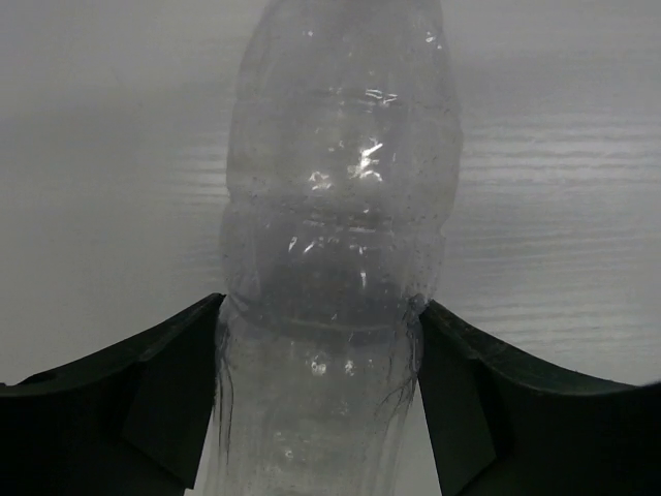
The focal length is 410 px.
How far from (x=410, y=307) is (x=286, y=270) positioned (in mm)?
48

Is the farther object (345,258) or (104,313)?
(104,313)

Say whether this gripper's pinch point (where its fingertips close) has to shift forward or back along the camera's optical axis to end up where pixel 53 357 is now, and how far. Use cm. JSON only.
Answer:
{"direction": "forward", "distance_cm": 2.1}

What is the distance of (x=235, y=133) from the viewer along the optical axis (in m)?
0.149

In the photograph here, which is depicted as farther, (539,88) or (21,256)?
(21,256)

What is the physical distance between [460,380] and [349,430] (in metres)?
0.078

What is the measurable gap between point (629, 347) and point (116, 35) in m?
0.227

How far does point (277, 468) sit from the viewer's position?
15.4 cm

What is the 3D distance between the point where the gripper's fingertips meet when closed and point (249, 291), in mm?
26

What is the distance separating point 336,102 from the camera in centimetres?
14.1

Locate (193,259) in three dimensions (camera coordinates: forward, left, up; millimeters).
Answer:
(159, 55, -2)

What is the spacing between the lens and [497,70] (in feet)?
0.460

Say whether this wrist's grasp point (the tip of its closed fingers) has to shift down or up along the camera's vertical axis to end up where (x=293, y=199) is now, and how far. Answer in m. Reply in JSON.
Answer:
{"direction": "up", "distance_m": 0.035}

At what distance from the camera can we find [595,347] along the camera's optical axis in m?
0.157

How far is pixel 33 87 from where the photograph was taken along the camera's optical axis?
0.490 ft

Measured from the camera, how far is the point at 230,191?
6.01 inches

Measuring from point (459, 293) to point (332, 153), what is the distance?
7.2cm

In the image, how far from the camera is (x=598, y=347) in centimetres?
15.7

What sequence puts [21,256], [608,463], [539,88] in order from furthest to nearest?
1. [21,256]
2. [539,88]
3. [608,463]

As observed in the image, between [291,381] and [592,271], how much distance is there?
0.396ft

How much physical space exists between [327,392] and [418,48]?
0.127 metres

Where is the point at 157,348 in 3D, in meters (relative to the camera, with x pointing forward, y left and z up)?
(0.092, 0.040, -0.022)

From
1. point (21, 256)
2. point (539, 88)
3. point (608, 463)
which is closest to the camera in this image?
point (608, 463)

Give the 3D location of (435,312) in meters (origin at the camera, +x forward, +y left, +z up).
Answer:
(0.119, -0.030, -0.017)

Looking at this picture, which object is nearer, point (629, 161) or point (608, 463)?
point (608, 463)

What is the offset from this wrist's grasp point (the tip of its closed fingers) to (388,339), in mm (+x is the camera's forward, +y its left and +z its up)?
(4, -27, -16)

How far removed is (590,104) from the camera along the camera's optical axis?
14.1 centimetres
